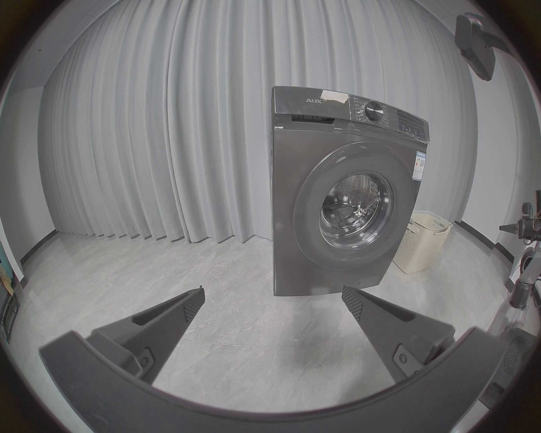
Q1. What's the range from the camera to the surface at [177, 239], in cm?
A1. It's about 112.1 cm away.

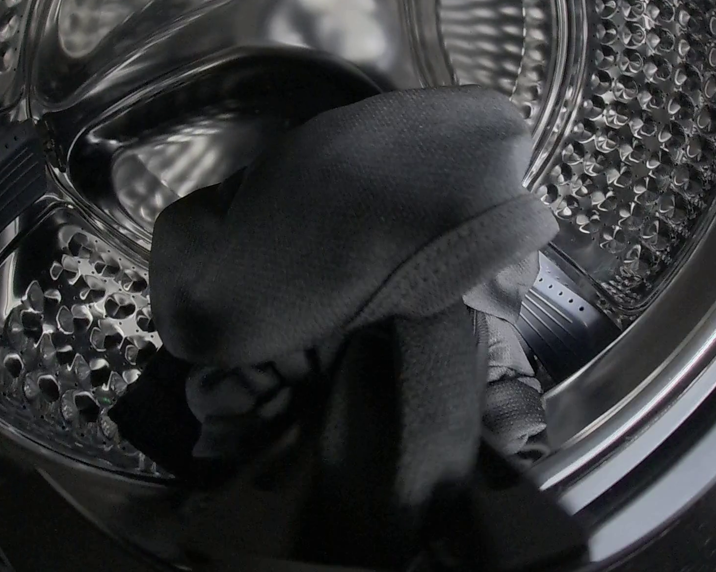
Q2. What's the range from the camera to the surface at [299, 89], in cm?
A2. It's about 13.3 cm away.

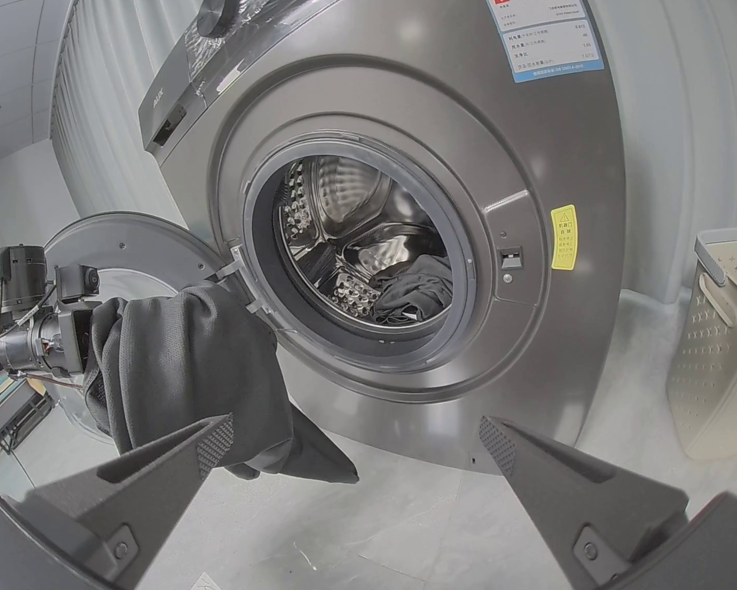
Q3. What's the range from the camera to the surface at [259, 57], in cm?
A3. It's about 19.1 cm away.

